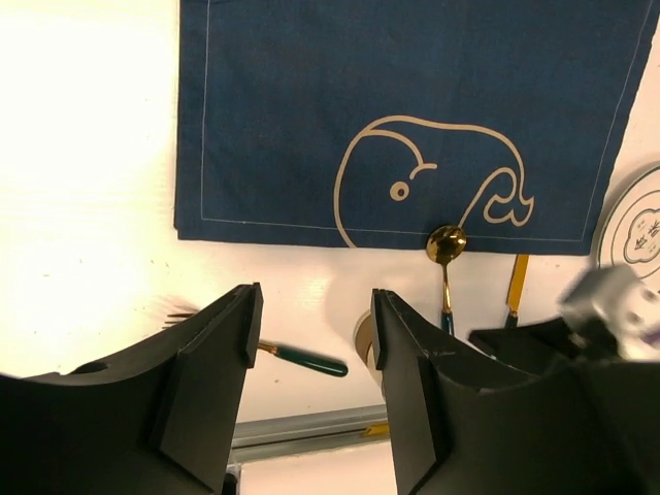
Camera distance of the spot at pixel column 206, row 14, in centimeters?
Roughly 28.7 centimeters
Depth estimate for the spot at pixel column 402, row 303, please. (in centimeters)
Roughly 12.5 centimeters
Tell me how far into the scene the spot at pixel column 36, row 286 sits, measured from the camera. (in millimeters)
Roughly 307 millimeters
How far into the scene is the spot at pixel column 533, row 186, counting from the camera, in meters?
Roughly 0.427 meters
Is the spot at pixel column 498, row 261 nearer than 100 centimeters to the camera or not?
Yes
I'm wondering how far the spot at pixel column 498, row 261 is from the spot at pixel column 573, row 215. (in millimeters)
Roughly 107 millimeters
